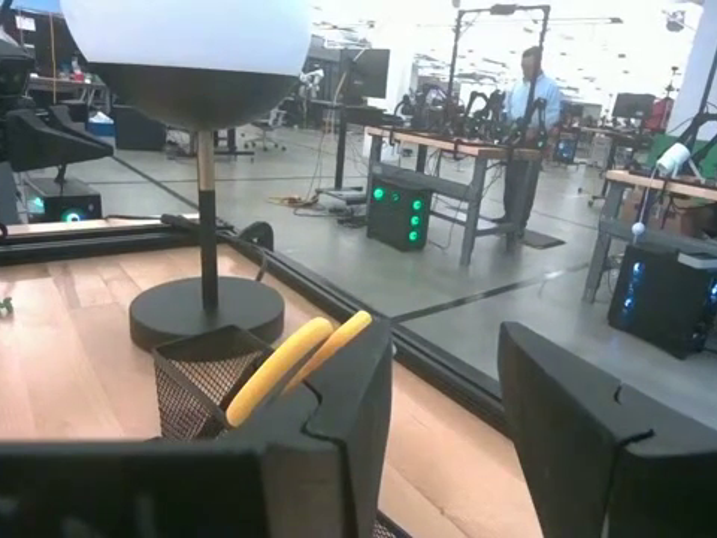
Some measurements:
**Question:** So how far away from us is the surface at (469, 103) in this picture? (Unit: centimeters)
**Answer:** ~350.0 cm

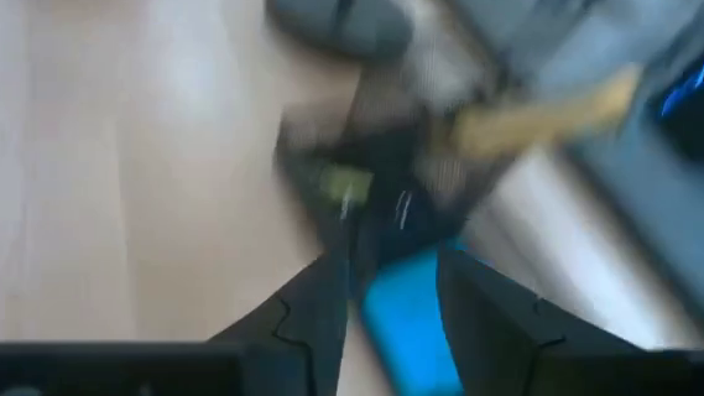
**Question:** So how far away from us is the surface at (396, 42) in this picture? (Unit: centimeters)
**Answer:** ~38.8 cm

